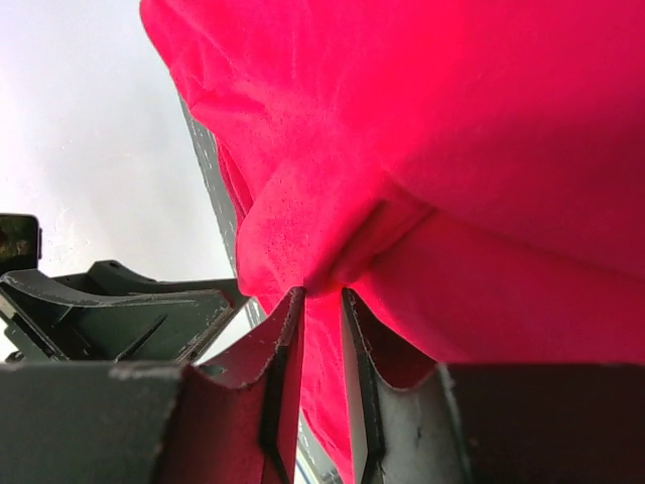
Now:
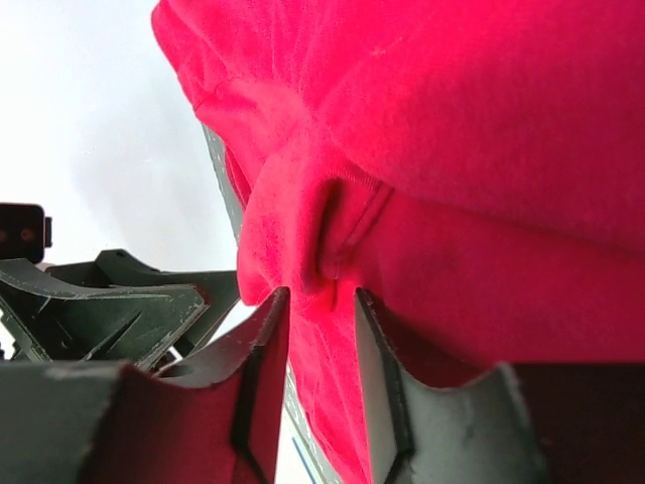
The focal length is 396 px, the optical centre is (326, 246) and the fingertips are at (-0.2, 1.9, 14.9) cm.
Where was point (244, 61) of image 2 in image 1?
[256, 63]
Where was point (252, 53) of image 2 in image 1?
[267, 57]
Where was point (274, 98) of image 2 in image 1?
[288, 104]
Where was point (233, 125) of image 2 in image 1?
[234, 125]
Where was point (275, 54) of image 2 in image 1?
[297, 63]
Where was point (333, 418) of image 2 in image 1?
[335, 416]
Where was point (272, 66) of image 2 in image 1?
[293, 74]
